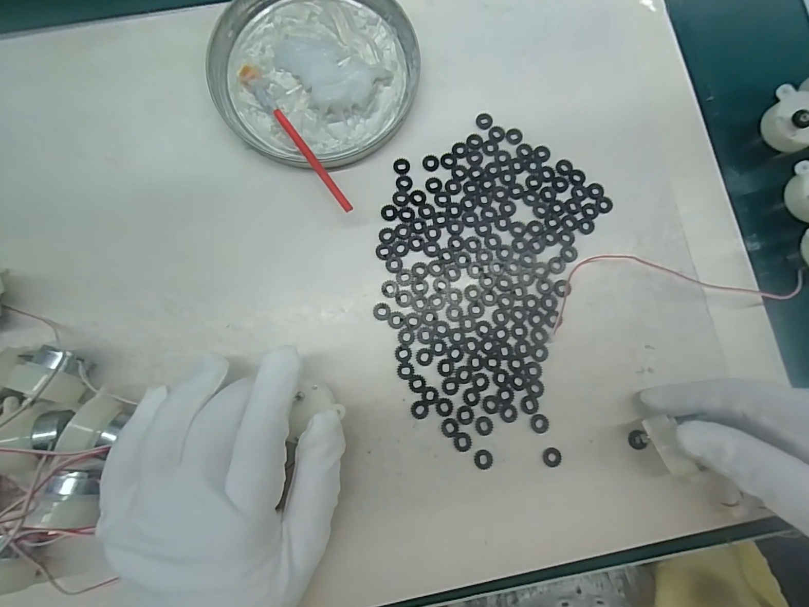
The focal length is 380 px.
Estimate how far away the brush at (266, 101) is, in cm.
23.2
